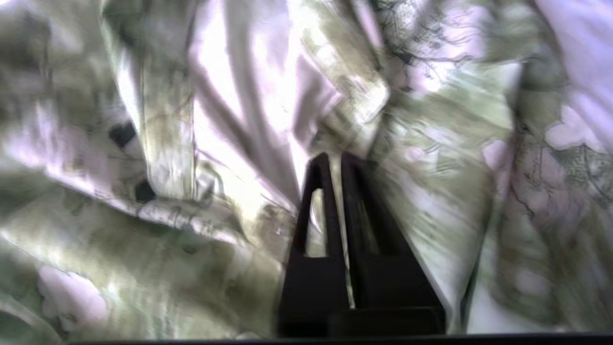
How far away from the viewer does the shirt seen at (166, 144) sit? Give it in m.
0.211 m
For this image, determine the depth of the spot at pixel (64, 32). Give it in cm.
23.3 cm
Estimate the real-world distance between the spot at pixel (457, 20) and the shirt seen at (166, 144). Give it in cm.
23.9 cm
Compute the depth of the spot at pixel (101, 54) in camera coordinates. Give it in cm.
23.2 cm
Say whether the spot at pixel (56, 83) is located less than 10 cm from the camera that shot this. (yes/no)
No
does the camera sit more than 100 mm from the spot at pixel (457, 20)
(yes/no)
Yes
